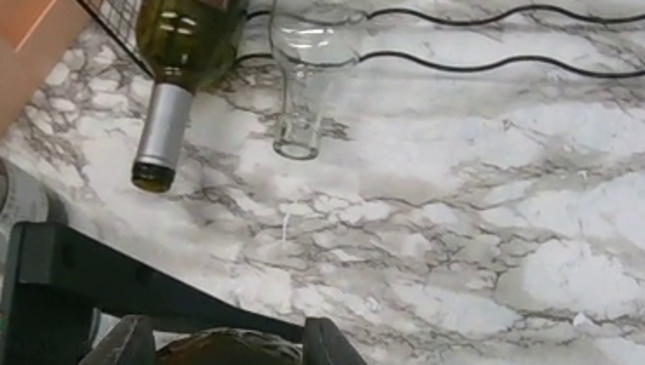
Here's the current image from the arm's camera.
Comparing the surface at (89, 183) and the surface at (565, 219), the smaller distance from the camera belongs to the surface at (565, 219).
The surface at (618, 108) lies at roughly 49 centimetres from the camera.
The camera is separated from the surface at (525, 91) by 51 centimetres.
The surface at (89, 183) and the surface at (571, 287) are 35 centimetres apart.
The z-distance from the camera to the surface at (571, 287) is 46 centimetres.
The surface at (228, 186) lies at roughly 54 centimetres from the camera.
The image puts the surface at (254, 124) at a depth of 55 centimetres.
